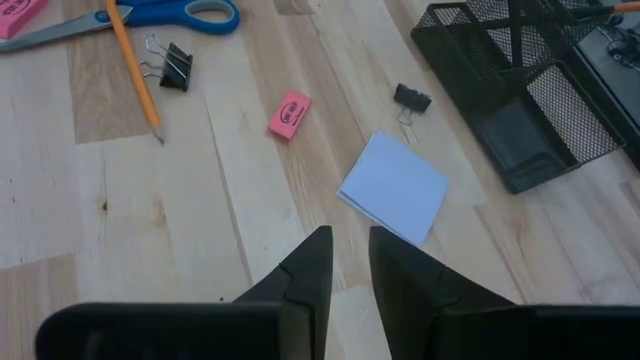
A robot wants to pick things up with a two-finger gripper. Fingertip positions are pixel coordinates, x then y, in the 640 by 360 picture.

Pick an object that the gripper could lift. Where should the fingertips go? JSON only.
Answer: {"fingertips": [[408, 123], [416, 84]]}

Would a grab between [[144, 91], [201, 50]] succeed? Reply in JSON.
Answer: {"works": false, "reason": "blocked"}

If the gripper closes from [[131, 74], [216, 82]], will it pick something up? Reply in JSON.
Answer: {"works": false, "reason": "blocked"}

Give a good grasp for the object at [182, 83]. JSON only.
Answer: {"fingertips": [[151, 64], [206, 77]]}

